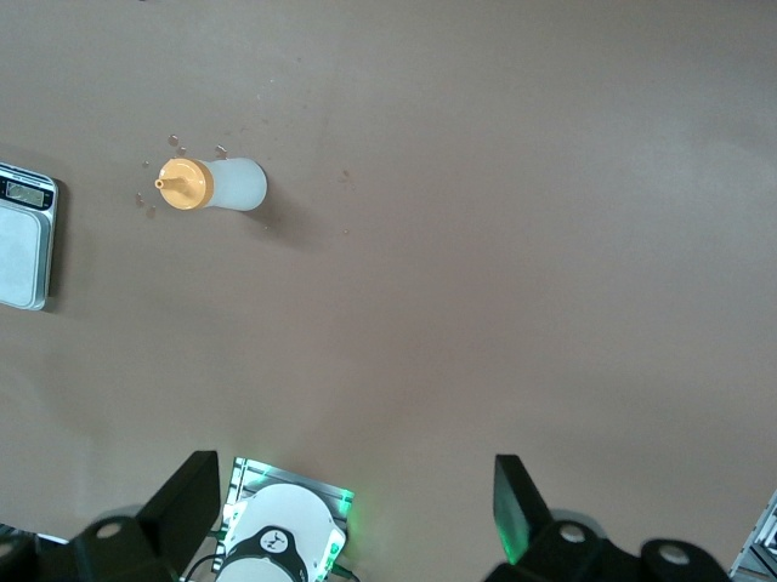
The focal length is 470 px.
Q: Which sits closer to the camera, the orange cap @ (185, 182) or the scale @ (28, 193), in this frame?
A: the orange cap
